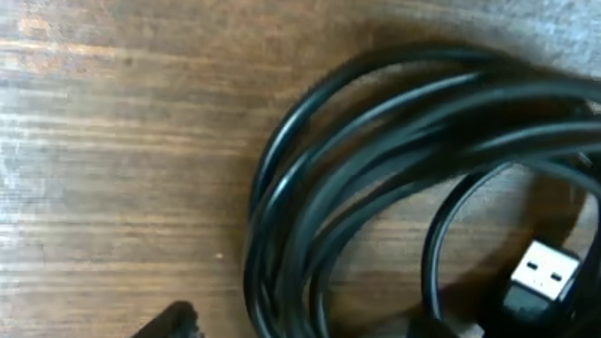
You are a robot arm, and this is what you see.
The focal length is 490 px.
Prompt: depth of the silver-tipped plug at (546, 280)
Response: 11.9 centimeters.

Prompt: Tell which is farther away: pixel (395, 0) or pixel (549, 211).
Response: Pixel (549, 211).

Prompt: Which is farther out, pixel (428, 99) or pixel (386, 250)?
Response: Pixel (386, 250).

